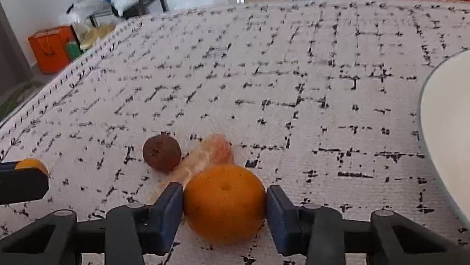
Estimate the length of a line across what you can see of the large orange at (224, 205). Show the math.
True size ≈ 3.4 cm
Edge pixels: (224, 164), (224, 243)
Size in the image = 243 - 164 = 79 px
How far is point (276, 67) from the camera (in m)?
0.294
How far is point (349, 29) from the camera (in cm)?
32.7
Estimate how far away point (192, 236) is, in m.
0.177
